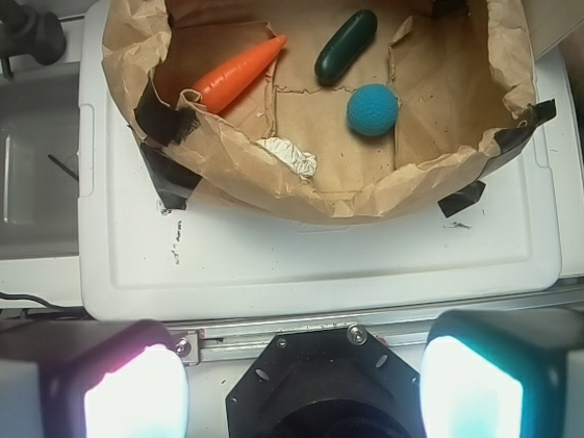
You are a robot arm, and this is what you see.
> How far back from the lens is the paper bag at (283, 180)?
166 mm, roughly.
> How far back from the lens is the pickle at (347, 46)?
282 mm, roughly.
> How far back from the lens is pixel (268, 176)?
166 mm, roughly.
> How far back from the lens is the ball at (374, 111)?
267 mm, roughly.
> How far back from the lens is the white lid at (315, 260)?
284 mm, roughly.
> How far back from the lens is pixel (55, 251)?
291 mm, roughly.
